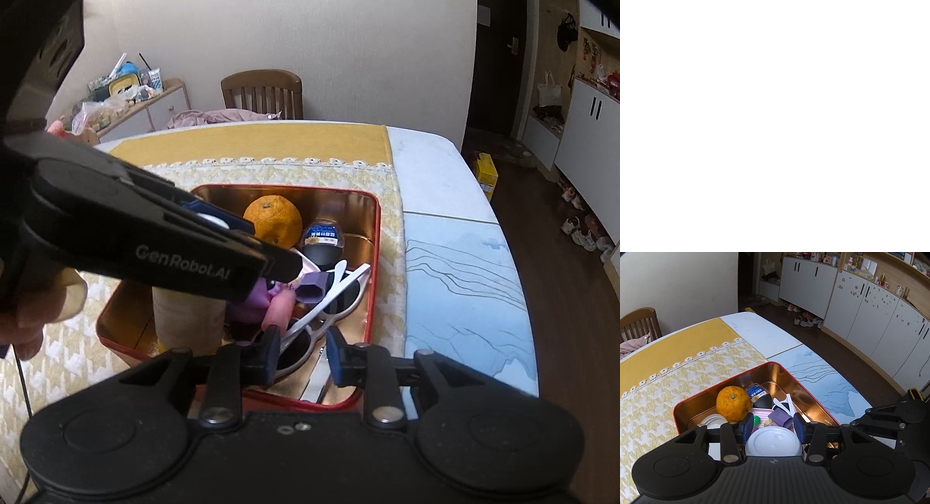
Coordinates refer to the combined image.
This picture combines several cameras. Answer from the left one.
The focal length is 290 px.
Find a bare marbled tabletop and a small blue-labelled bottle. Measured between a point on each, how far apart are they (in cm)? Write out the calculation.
Bare marbled tabletop: at (458, 279), depth ~ 25.0 cm
Small blue-labelled bottle: at (324, 237), depth ~ 26.1 cm
Offset across the image ~ 13.6 cm
Depth offset = 26.1 - 25.0 = 1.1 cm
Distance = sqrt(offset across the image**2 + depth offset**2) = sqrt(13.6**2 + 1.1**2) = 13.6 cm
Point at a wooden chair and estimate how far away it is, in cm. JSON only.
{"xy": [261, 93], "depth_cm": 107.0}
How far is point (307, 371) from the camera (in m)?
0.196
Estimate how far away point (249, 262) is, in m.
0.102
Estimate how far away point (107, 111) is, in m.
0.741
